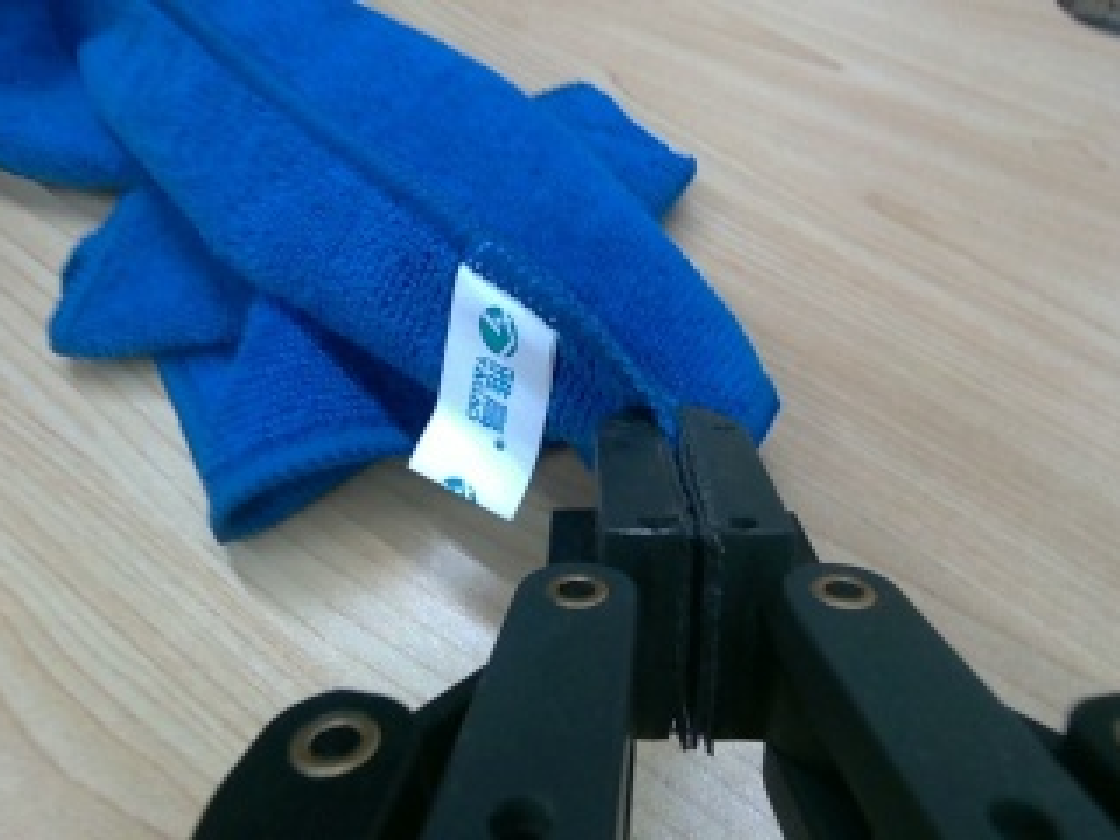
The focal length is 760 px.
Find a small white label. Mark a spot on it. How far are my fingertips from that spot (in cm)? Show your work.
Where the fingertips would meet: at (657, 463), depth ≈ 11.2 cm
Small white label: at (488, 386), depth ≈ 11.1 cm
Forward = object depth - fingertip depth = 11.1 - 11.2 = -0.1 cm
Right of the fingertips ≈ -2.5 cm
Down from the fingertips ≈ -1.1 cm
Total distance = sqrt(forward^2 + right^2 + down^2) = sqrt((-0.1)^2 + (-2.5)^2 + (-1.1)^2) = 2.7 cm
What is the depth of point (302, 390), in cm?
14.4
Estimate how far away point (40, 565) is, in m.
0.147
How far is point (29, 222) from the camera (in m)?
0.200
